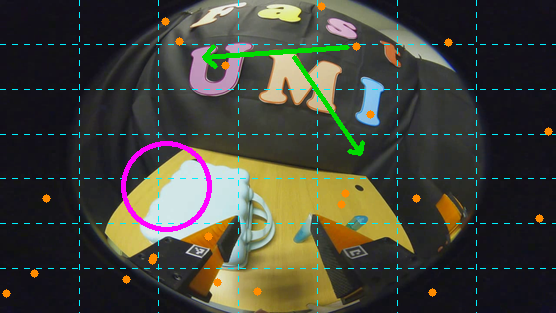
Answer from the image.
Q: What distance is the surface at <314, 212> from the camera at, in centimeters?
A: 46.5 cm
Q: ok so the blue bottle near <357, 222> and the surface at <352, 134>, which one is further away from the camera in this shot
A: the surface at <352, 134>
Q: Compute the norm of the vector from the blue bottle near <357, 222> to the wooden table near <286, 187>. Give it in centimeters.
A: 37.9 cm
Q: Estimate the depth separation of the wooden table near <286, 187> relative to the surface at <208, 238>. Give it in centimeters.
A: 49.2 cm
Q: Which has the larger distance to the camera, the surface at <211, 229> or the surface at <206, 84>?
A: the surface at <206, 84>
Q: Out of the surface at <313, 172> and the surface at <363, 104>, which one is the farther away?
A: the surface at <313, 172>
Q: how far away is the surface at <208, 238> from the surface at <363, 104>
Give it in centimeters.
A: 75.4 cm
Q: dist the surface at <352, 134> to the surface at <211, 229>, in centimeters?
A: 71.0 cm
